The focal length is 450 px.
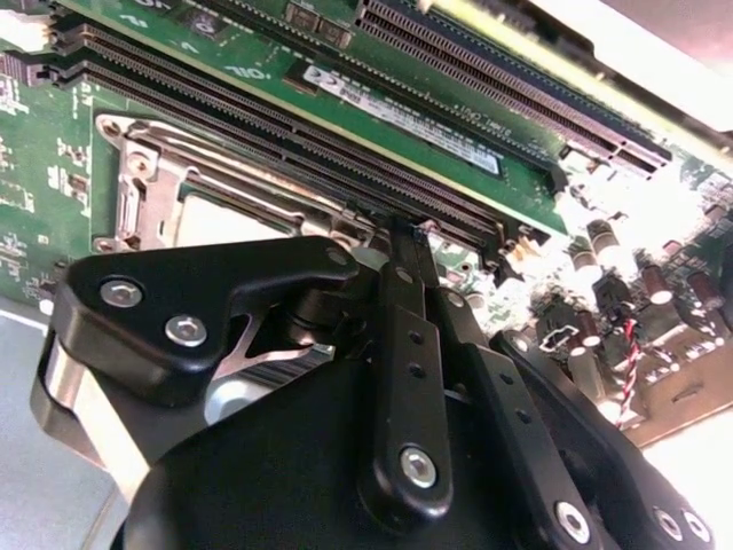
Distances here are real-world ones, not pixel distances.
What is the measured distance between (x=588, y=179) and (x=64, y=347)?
0.14 m

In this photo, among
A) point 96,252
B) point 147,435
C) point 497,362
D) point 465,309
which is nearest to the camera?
point 147,435

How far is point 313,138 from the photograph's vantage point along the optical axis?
0.434 feet

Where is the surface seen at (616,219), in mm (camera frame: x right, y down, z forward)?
(79, -17, 142)

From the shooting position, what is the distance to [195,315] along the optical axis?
7.7 centimetres

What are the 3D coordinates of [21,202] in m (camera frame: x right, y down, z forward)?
(-0.130, -0.027, 0.169)

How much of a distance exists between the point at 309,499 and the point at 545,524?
0.03 metres

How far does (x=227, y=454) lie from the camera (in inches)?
2.37

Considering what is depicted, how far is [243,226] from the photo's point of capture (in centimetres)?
15.4

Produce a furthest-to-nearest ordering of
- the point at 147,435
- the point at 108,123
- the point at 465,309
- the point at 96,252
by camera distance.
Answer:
the point at 96,252
the point at 108,123
the point at 465,309
the point at 147,435

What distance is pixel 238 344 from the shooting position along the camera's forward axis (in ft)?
0.33

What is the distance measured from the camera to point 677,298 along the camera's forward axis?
0.507 feet

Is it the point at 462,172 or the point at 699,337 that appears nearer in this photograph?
the point at 462,172

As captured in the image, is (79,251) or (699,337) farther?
(79,251)

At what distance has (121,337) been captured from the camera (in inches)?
2.64

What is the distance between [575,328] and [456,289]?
4.4cm

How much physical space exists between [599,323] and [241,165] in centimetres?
14.2

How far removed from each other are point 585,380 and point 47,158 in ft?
0.70

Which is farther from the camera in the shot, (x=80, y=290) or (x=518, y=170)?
(x=518, y=170)

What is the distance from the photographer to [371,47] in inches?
4.60

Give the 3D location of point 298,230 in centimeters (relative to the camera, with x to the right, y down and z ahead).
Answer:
(-2.3, -1.4, 15.5)

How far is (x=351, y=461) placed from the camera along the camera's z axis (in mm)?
67

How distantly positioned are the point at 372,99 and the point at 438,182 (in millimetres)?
36
